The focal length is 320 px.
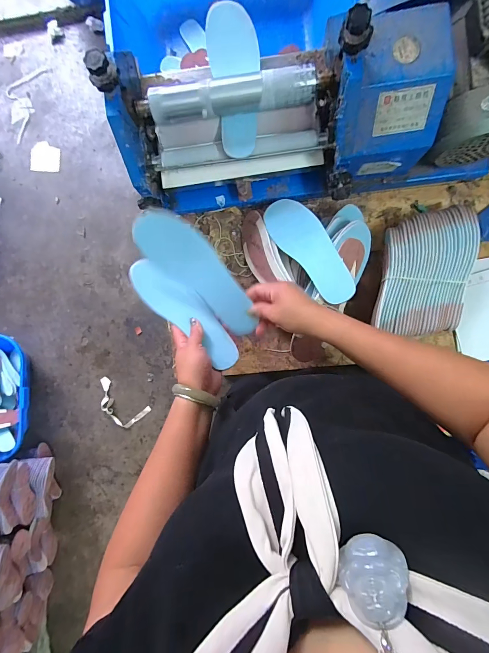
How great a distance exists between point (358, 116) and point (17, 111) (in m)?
1.655

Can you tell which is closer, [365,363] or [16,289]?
[365,363]

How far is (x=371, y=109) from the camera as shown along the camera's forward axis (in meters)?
0.482

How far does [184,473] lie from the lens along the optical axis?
0.401 metres

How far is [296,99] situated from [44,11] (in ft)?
5.405

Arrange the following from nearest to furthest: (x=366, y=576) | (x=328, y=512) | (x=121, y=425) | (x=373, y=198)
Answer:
1. (x=366, y=576)
2. (x=328, y=512)
3. (x=373, y=198)
4. (x=121, y=425)

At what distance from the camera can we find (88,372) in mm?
1424

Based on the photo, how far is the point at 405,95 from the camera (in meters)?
0.473

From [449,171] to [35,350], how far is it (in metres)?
1.583

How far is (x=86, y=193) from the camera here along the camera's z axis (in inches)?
56.41

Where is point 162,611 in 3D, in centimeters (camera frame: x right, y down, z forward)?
(-4.3, 14.9, 16.6)

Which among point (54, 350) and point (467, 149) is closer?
point (467, 149)

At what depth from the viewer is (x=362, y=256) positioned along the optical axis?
1.948 ft

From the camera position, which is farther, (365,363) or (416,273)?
(416,273)

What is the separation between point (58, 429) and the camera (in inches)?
56.35

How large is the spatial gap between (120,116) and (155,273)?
0.233 meters

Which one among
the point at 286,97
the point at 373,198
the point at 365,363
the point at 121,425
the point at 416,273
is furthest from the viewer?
the point at 121,425

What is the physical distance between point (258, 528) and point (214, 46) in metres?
0.680

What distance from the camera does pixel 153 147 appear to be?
59.0 centimetres

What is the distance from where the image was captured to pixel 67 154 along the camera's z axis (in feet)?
4.708

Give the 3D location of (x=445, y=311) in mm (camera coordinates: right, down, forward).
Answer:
(374, -28, 604)

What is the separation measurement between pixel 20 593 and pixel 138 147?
63.91 inches

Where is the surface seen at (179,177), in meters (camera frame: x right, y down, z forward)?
(-0.124, -0.285, 0.618)
